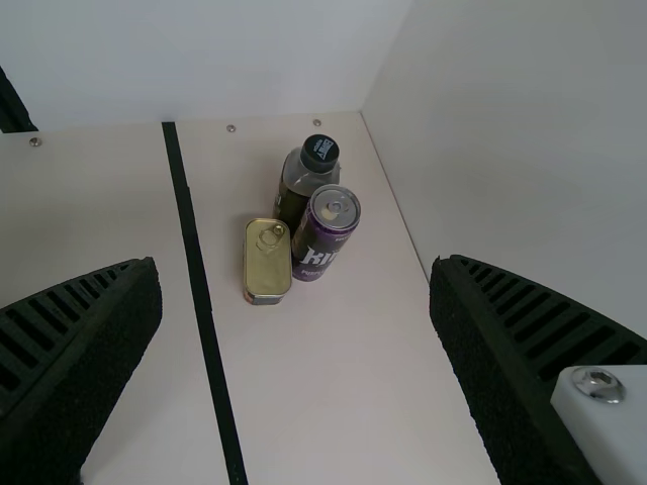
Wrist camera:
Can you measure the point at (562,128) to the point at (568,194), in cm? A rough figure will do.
Approximately 6 centimeters.
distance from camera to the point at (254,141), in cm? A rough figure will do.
About 61 centimeters.
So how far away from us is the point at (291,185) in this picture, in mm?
The point at (291,185) sits about 443 millimeters away.
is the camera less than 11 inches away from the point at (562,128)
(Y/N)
N.
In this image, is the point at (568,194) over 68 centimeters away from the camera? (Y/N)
N.
